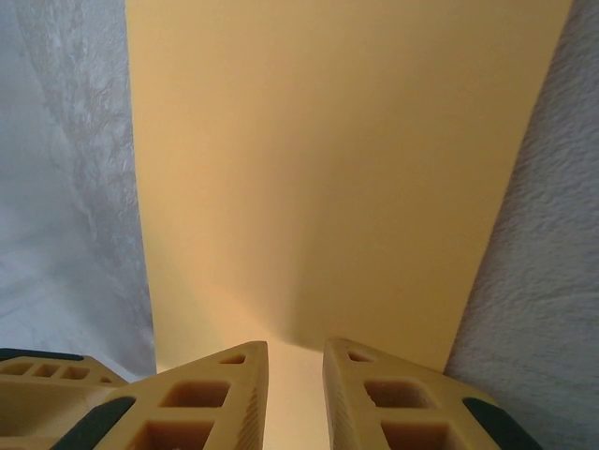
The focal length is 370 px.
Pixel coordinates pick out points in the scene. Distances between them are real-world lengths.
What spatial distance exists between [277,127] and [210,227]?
0.130 ft

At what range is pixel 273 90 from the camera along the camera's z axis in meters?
0.077

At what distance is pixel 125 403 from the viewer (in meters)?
0.062

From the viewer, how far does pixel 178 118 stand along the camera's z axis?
0.322ft

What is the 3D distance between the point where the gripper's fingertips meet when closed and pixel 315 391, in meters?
0.015

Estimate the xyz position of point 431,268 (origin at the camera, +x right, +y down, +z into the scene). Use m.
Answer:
(0.025, 0.008, 0.068)

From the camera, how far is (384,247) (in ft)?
0.238

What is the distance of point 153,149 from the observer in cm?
11.0

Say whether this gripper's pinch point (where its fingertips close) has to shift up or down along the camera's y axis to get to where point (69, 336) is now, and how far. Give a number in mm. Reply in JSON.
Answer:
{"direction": "down", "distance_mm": 43}

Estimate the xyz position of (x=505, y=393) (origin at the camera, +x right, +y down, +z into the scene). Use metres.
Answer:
(0.038, 0.031, 0.067)

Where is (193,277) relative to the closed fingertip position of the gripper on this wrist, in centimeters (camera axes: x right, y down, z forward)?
(-3.4, -1.6, 2.6)

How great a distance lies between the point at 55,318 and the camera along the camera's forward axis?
0.255m

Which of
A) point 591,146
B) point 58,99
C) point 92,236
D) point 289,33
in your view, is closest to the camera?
point 591,146

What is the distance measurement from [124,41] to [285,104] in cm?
6.1

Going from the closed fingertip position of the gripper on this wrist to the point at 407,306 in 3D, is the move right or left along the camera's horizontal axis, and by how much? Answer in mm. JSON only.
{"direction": "right", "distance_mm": 21}

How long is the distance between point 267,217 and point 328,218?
1.8cm

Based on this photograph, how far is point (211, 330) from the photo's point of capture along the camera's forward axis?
123 millimetres

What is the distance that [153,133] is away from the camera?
4.23 inches

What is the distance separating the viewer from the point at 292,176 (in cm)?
8.1

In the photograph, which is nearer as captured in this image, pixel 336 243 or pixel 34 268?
pixel 336 243

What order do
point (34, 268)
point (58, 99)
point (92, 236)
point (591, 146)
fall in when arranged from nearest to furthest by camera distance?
point (591, 146), point (58, 99), point (92, 236), point (34, 268)

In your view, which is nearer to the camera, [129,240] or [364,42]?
[364,42]

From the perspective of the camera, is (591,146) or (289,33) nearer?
(591,146)

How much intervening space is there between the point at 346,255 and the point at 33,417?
15.4 cm

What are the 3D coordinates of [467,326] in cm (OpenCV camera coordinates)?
(3.1, 1.9, 6.8)

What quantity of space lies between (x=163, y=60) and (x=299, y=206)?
54 mm

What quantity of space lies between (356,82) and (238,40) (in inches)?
1.17
